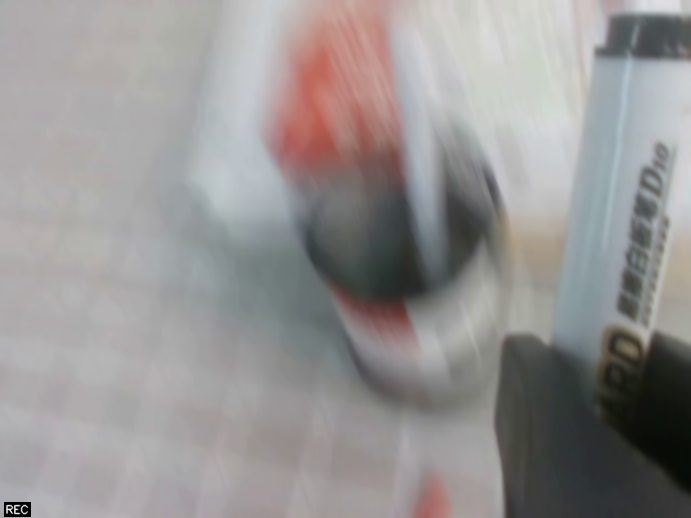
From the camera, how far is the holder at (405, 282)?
11.3 in.
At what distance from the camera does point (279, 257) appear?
16.9 in.
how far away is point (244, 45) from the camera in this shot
18.2 in.
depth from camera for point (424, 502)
13.0 in.
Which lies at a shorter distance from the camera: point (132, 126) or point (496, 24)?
Point (496, 24).
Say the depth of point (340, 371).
14.9 in.
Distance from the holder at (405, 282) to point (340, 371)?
4.3 in.
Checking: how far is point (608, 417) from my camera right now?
3.4 in.
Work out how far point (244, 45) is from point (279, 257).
6.1 in.
